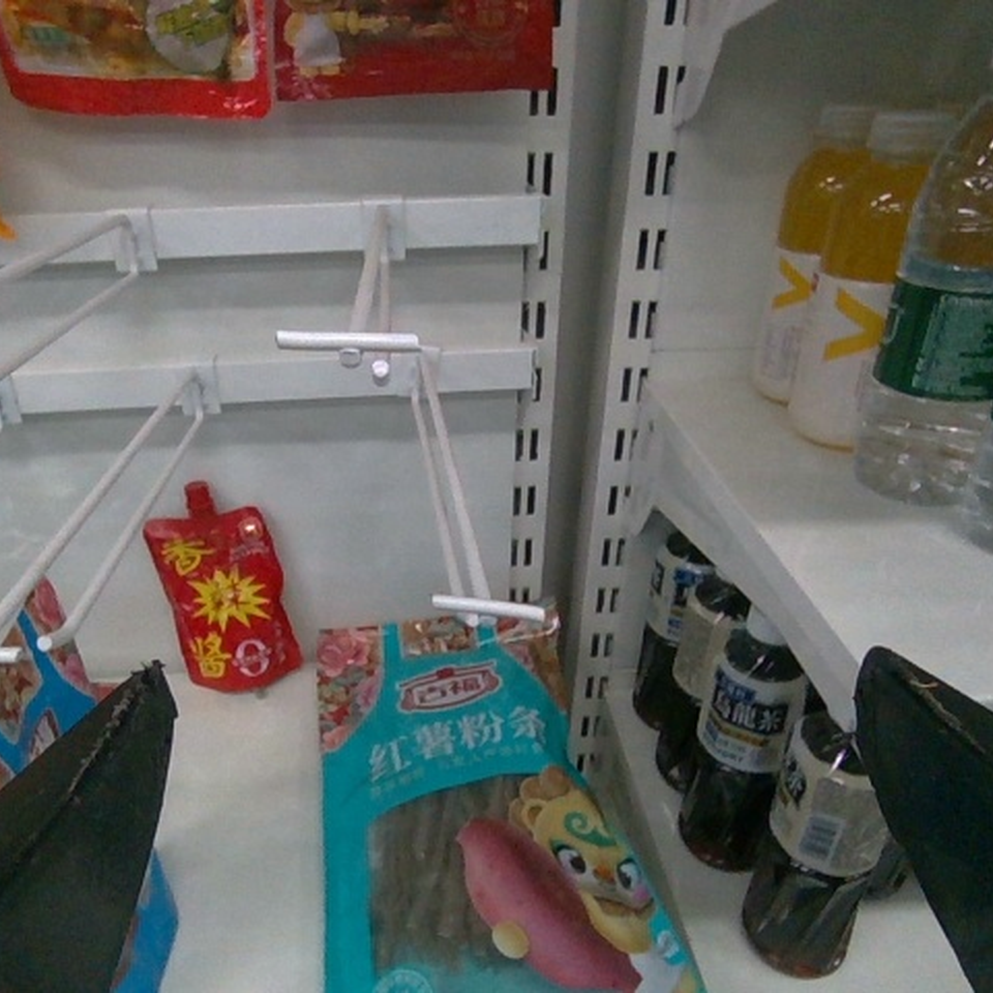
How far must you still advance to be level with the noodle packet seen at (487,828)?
10.0in.
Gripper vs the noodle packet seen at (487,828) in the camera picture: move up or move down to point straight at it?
Down.
